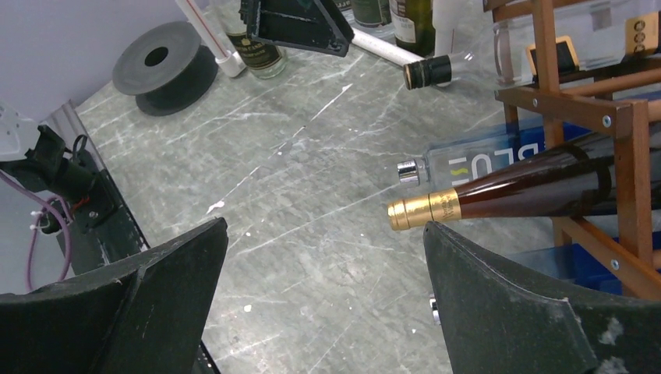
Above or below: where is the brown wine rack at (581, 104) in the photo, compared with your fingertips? In the photo, the brown wine rack at (581, 104) is above the fingertips.
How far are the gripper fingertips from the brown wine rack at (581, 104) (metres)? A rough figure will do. 0.22 metres away.
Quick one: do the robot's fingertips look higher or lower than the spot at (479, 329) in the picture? In the picture, the robot's fingertips appear higher than the spot at (479, 329).
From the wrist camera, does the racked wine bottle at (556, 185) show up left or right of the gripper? Looks like right.
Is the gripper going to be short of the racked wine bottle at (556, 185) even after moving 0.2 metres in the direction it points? no
